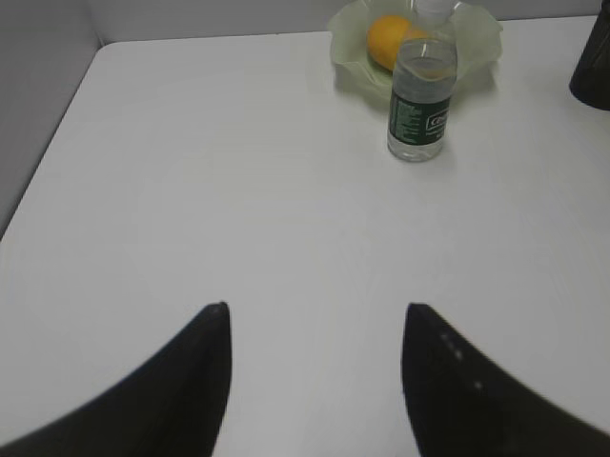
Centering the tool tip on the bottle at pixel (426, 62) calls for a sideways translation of 0.104m right.
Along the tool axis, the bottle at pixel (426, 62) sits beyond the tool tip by 0.342m.
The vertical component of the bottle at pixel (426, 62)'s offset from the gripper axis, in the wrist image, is 0.047m up.
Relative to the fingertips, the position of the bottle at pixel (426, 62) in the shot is higher.
